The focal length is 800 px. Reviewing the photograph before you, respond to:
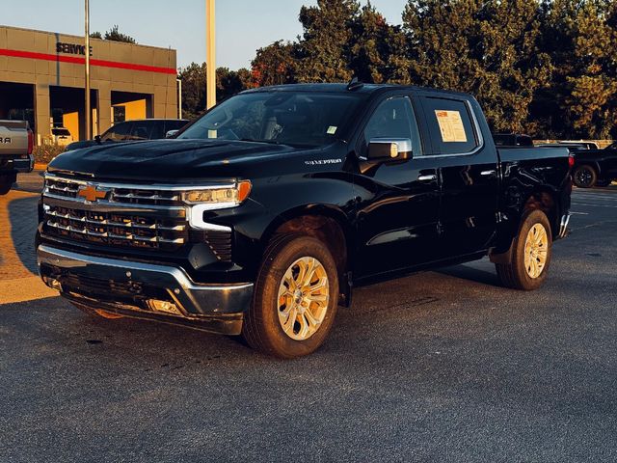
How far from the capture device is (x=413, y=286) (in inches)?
335

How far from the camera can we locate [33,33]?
44250 millimetres

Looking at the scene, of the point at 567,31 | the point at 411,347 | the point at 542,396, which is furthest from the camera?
the point at 567,31

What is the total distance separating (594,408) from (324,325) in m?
1.95

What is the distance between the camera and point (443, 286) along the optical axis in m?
8.55

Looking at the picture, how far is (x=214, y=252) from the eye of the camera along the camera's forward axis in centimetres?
512

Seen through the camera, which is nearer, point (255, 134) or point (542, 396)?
point (542, 396)

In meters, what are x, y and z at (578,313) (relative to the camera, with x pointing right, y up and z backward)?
(2.46, -0.75, -7.29)

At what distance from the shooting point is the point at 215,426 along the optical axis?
14.1 feet

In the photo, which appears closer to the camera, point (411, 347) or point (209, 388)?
point (209, 388)

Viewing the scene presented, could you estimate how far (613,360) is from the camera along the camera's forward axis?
5742 millimetres

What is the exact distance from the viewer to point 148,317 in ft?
17.7

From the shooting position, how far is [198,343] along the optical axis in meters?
5.98

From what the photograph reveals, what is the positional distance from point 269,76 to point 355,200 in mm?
60313

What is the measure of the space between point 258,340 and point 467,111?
134 inches

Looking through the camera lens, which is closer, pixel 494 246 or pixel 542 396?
pixel 542 396

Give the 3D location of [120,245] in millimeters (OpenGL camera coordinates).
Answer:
(-1255, -94, -5371)

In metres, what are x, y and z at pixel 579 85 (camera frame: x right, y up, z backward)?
(14.15, 7.61, -41.84)

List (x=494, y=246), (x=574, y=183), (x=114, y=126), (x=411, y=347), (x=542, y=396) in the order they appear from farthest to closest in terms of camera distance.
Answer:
(x=574, y=183), (x=114, y=126), (x=494, y=246), (x=411, y=347), (x=542, y=396)

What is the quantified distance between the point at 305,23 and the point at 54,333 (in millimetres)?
59272

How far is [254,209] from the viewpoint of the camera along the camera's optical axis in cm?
523

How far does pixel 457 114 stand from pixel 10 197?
12129 millimetres

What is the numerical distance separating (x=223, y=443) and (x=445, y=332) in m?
2.89
